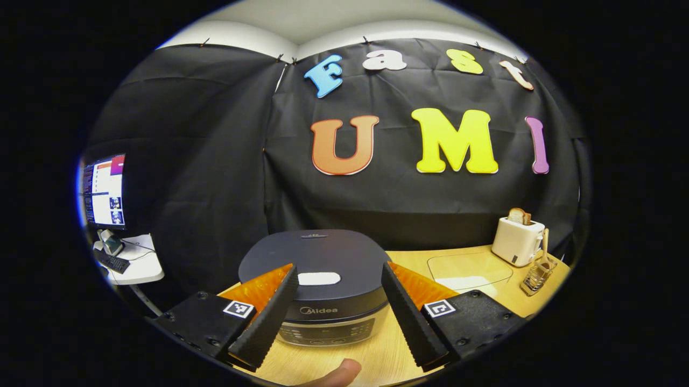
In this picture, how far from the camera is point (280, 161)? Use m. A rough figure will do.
0.73 meters.
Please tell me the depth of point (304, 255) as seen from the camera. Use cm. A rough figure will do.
23 centimeters.
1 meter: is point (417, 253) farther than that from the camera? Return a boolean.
False
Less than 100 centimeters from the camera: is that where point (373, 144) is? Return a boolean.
True
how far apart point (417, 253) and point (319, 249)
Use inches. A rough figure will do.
18 inches.
